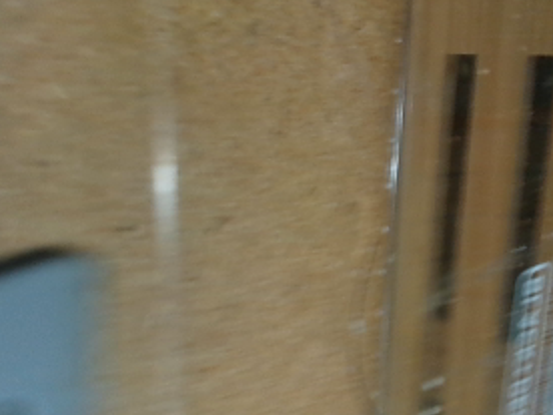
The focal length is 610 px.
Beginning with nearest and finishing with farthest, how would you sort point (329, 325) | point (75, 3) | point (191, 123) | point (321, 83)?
point (75, 3)
point (191, 123)
point (321, 83)
point (329, 325)

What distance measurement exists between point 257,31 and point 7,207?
7.1 centimetres

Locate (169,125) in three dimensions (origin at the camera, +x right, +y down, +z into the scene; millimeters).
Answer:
(-23, -18, 136)

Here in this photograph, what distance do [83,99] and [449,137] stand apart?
0.116 m

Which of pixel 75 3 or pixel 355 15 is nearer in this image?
pixel 75 3

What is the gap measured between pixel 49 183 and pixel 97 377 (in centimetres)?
4.5

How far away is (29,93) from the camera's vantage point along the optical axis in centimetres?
11.2

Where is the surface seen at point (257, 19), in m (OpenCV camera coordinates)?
(-0.005, -0.046, 0.149)

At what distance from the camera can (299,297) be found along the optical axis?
0.601ft

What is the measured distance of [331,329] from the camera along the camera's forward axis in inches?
7.84

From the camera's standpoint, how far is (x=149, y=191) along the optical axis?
0.444 ft

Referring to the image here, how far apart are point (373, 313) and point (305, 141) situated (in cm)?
7.7

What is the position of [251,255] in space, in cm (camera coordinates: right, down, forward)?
(-0.7, 1.3, 16.4)

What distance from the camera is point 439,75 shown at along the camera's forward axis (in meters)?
0.190

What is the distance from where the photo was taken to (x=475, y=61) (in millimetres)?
181

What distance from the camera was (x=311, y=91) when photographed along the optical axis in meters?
0.169

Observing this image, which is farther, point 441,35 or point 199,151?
point 441,35

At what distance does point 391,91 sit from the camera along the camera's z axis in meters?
0.198

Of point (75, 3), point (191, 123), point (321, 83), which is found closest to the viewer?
point (75, 3)

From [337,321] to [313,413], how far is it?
0.031 m

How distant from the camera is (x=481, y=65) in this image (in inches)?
7.07

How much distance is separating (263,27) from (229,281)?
65 mm

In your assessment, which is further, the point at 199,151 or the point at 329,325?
the point at 329,325
